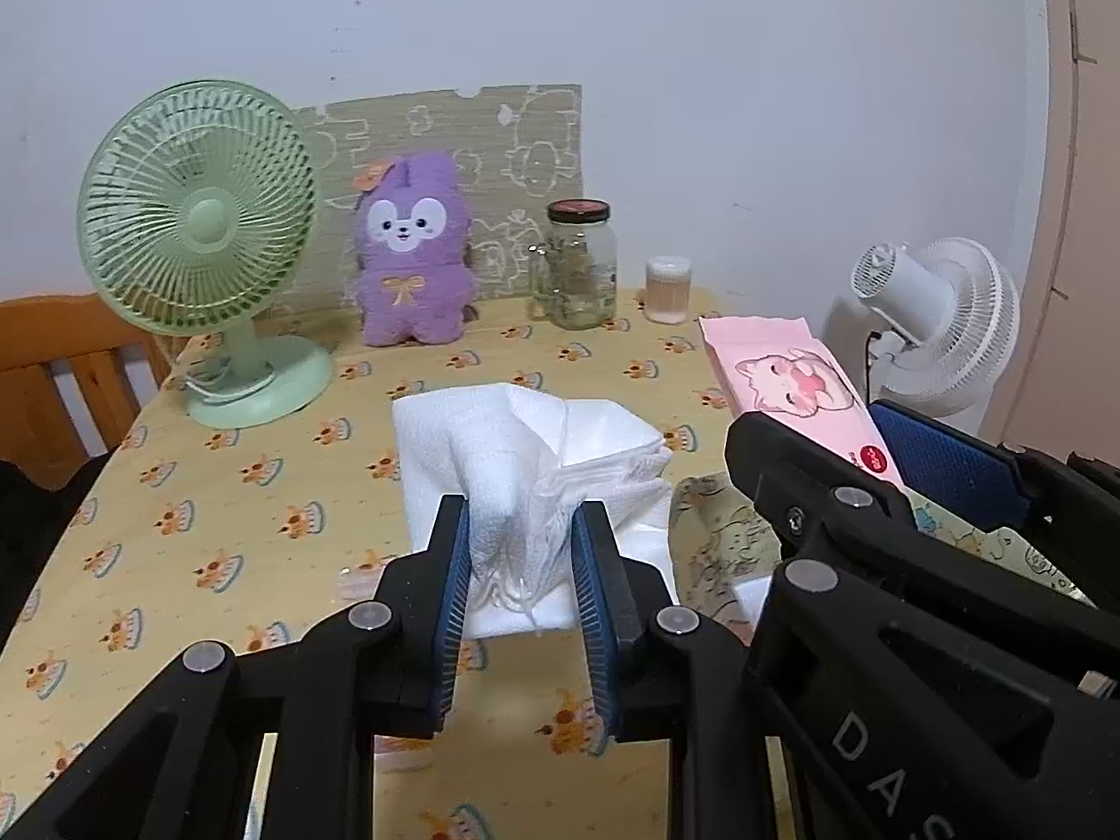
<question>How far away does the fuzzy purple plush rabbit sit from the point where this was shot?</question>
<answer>23 inches.</answer>
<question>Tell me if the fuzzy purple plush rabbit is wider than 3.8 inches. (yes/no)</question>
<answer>Yes.</answer>
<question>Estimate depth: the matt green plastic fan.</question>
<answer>14 inches.</answer>
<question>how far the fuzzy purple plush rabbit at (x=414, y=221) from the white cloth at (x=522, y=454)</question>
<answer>20 inches.</answer>
